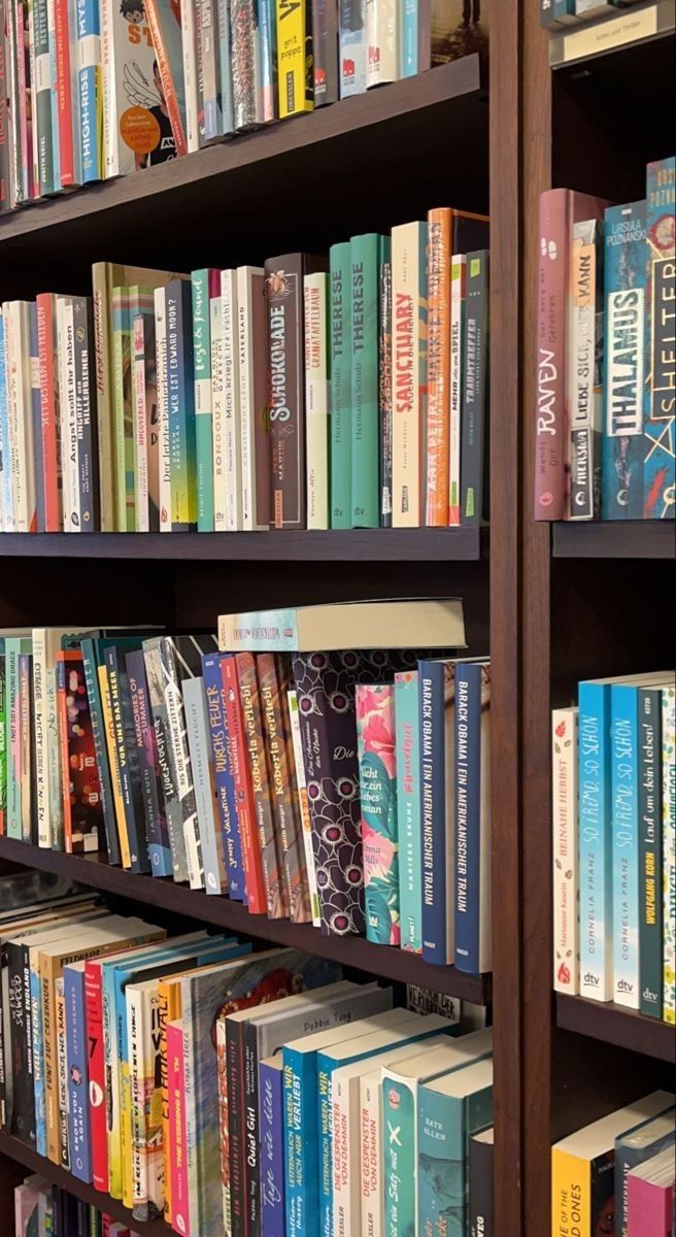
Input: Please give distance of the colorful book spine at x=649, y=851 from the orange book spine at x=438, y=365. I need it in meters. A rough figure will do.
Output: 0.36
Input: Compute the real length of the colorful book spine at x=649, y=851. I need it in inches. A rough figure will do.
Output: 8
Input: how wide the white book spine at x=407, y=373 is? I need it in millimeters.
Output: 21
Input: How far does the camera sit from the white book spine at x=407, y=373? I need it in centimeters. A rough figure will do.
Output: 129
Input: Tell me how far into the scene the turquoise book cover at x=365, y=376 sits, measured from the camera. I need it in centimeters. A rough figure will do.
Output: 132
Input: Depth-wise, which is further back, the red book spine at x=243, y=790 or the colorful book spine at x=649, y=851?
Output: red book spine
